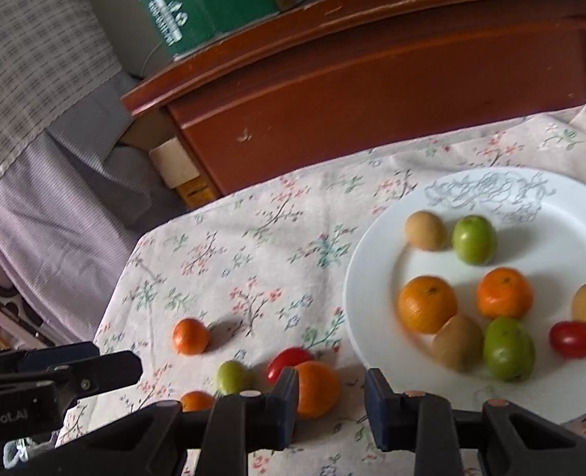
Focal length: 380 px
distance camera to the point at (83, 73) ... 50.8 cm.
farther one between the point at (213, 254) and the point at (449, 171) ... The point at (213, 254).
range the point at (83, 73) to the point at (285, 465) ... 61.0 cm.
Distance (the point at (213, 254), the point at (344, 110)) ... 18.8 cm.
depth to the point at (285, 465) ... 19.1 cm.
relative depth the point at (75, 125) wrt the point at (344, 110) ... 16.1 cm.
